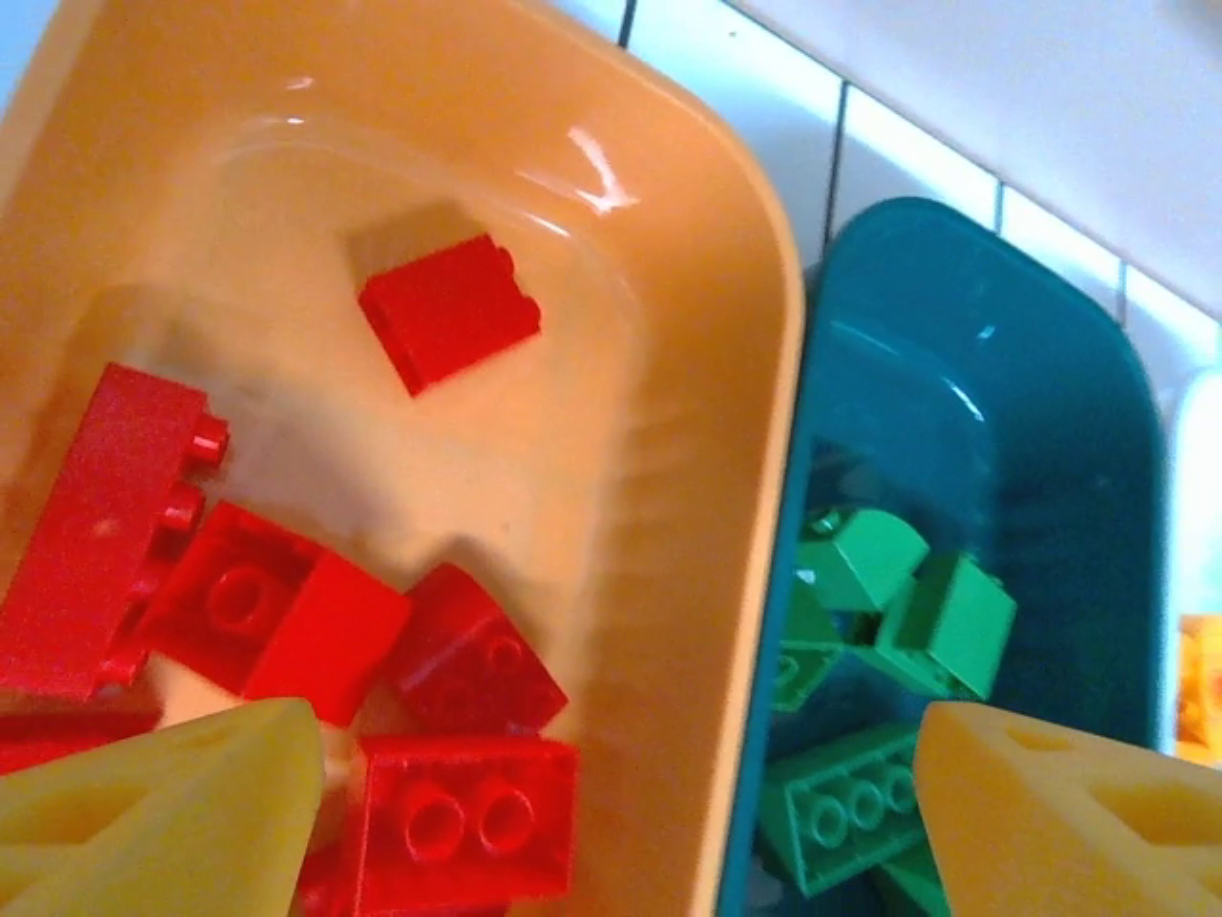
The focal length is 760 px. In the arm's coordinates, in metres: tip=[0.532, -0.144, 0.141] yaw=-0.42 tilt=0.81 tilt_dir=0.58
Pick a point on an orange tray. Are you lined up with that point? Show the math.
Orange tray: pixel (669, 383)
Going straight down, the gripper lands at: (410, 678)
Offset right in the image ≈ 0.074 m
Offset up in the image ≈ 0.085 m
Image right, in the arm's axes = (cos(yaw), sin(yaw)) = (cos(-0.42), sin(-0.42)) = (0.913, -0.408)
Image up, in the arm's axes = (-sin(yaw), cos(yaw)) = (0.408, 0.913)
Move = offset right · image right + offset up · image up = 0.074 · (0.913, -0.408) + 0.085 · (0.408, 0.913) = (0.102, 0.047) m
Target = tip + move = (0.532, -0.144) + (0.102, 0.047) = (0.634, -0.097) m
Distance to move = √(0.102² + 0.047²) = 0.112 m
Lined up (within 0.02 m)? 0.112 ≥ 0.02, so no
